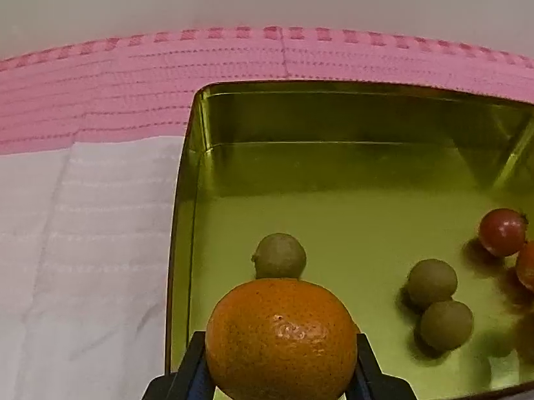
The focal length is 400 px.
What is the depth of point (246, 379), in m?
0.093
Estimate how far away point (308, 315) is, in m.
0.095
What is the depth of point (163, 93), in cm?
28.4
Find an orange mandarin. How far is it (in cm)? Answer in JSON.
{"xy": [281, 356], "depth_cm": 9.1}
